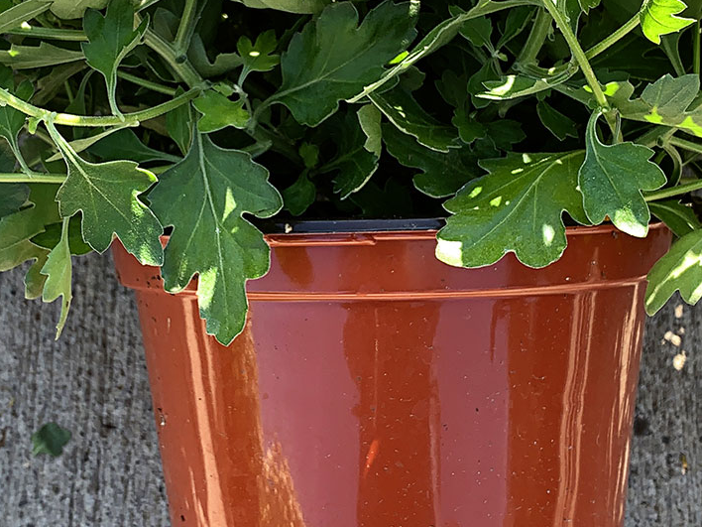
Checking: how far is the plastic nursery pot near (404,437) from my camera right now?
0.595 m.
